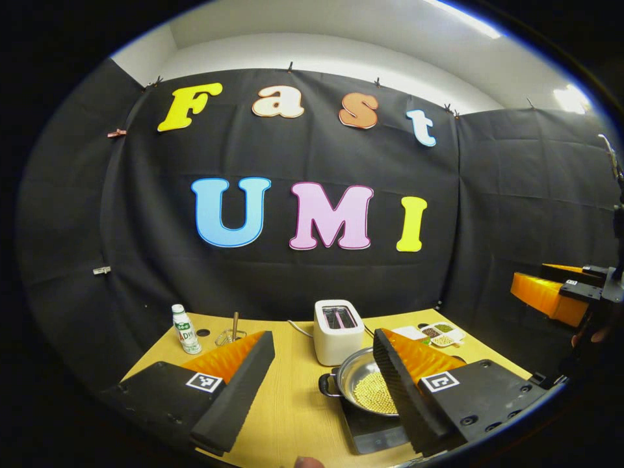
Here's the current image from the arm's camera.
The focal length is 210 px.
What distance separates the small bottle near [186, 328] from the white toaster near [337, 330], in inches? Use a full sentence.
The Euclidean distance from the small bottle near [186, 328] to the white toaster near [337, 330] measures 16.3 inches.
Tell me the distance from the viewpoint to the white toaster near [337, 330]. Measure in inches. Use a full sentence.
The white toaster near [337, 330] has a depth from the camera of 18.1 inches.
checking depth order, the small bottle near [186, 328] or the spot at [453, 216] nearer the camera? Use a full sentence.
Comparing how far the small bottle near [186, 328] and the spot at [453, 216] are from the camera, the nearer is the small bottle near [186, 328].
